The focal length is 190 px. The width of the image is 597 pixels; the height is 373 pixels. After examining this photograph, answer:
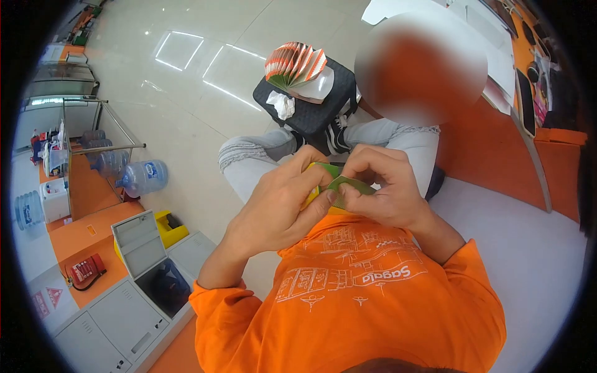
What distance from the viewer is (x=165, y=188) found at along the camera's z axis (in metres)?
1.265

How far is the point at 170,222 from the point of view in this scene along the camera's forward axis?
4.151 feet

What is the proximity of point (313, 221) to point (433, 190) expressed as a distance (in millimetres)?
1076

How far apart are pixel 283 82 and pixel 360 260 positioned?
0.469 meters

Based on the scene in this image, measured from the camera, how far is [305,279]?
0.879 feet

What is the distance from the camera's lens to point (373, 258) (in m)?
0.298

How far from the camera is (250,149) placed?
0.517m

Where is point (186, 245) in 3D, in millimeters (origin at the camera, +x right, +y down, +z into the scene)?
(-884, 436, 1210)

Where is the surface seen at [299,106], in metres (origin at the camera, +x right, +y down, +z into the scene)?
(-0.012, -0.276, 0.600)

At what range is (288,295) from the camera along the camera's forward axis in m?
0.239

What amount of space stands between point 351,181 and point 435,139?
1.378 ft

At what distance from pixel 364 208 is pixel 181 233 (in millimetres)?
1468

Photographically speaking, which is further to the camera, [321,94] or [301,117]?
[301,117]

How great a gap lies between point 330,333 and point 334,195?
16.1 cm

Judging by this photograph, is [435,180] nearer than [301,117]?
No

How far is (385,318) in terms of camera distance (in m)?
0.164

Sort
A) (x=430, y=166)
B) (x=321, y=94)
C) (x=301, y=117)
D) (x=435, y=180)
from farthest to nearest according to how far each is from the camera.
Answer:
1. (x=435, y=180)
2. (x=301, y=117)
3. (x=321, y=94)
4. (x=430, y=166)

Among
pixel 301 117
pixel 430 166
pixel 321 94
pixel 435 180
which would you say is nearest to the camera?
pixel 430 166

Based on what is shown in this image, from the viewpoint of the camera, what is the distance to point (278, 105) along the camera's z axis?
0.571m

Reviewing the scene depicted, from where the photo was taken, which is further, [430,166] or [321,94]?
[321,94]

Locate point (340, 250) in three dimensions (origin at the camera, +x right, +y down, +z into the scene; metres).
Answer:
(0.074, 0.123, 0.358)

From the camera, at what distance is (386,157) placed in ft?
0.572

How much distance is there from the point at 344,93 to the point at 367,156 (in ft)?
1.653
